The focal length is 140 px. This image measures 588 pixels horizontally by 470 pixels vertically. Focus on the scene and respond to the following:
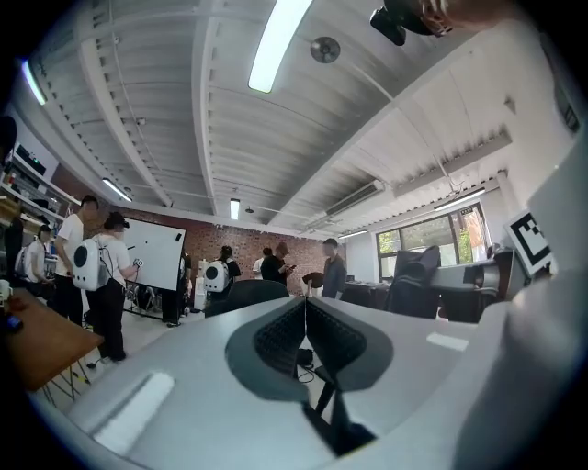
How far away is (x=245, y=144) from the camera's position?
2.015 metres

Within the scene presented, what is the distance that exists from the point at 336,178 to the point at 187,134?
2.888m

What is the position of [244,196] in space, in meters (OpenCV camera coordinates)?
(-1.305, -0.779, 3.293)

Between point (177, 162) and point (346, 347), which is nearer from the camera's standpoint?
point (346, 347)

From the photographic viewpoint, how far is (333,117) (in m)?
1.621

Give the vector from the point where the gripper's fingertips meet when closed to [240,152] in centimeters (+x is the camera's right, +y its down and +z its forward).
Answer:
(-100.5, -137.5, 204.8)

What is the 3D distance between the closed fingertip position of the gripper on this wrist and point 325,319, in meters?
0.030

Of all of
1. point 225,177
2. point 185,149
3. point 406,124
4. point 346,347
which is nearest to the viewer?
point 346,347

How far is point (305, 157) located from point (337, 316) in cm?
258.9

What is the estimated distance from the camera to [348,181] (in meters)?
2.751

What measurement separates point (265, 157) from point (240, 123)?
0.727 meters

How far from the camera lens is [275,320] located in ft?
0.238

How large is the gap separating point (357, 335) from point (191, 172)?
3576 mm

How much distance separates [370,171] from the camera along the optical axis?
2370mm

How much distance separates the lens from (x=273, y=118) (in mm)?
1649

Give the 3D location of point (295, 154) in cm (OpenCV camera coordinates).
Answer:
(-3.0, -128.4, 225.3)

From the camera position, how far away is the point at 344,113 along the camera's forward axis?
1536 mm

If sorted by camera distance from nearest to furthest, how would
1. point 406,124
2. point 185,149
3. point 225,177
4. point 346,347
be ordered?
point 346,347 → point 406,124 → point 185,149 → point 225,177

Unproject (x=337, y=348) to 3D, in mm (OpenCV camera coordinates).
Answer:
(26, 76, 69)

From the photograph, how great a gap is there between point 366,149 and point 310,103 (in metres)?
1.119

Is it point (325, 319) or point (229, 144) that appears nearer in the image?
point (325, 319)

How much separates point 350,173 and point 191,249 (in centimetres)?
461.7

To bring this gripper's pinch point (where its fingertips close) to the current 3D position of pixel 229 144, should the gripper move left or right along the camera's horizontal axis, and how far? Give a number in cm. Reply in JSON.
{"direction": "left", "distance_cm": 114.4}

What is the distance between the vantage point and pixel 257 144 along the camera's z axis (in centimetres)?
203.8

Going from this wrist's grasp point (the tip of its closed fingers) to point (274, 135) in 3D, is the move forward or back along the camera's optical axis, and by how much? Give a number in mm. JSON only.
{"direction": "forward", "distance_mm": 1792}

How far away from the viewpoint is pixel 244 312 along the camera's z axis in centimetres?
7.7
